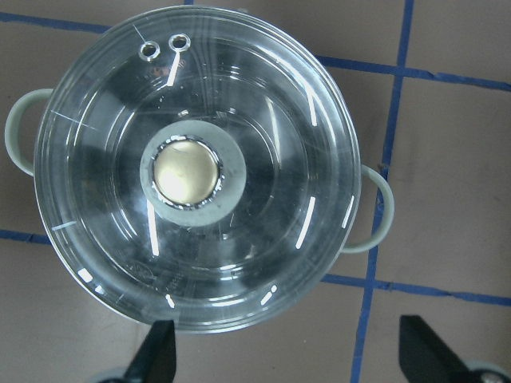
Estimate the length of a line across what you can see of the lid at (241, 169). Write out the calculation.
Real span ≈ 24.2 cm
Edge pixels: (35, 169), (359, 169)
Span in pixels = 359 − 35 = 324 px
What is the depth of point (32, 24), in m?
0.41
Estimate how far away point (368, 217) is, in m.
0.41
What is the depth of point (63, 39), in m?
0.41
